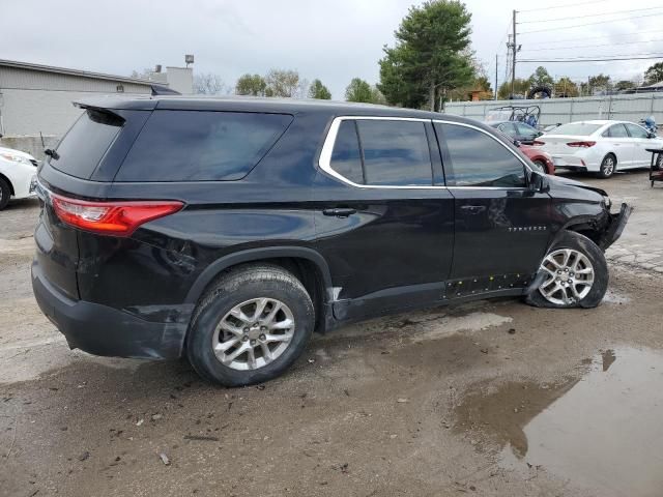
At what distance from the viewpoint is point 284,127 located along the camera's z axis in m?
3.47

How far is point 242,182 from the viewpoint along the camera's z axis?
326 centimetres

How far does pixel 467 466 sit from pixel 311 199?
1.74m

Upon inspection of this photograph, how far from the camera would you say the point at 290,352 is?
361 centimetres

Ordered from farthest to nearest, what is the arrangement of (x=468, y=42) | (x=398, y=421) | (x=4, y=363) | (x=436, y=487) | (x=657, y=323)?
(x=468, y=42) → (x=657, y=323) → (x=4, y=363) → (x=398, y=421) → (x=436, y=487)

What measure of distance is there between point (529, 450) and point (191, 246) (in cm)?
213

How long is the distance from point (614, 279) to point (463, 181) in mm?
2908

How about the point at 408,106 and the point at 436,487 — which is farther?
the point at 408,106

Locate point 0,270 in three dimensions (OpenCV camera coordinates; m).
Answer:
(-3.71, 0.25, 6.23)

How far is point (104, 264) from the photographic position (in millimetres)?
2967

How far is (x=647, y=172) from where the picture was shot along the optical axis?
16.3 m

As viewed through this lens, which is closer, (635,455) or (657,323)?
(635,455)

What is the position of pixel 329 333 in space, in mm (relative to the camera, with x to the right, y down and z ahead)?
(-12, 684, 4449)

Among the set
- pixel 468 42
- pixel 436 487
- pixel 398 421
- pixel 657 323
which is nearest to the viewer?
pixel 436 487

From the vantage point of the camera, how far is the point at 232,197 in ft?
10.5

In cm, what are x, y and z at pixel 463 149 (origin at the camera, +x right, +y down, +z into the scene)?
(100, -75, 420)

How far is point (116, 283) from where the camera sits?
3008mm

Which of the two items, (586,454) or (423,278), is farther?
(423,278)

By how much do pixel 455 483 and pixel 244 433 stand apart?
3.78 ft

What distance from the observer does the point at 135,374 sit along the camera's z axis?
3.75m

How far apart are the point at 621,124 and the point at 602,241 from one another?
459 inches

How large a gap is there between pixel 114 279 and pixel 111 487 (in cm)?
104

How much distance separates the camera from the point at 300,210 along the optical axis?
11.2ft
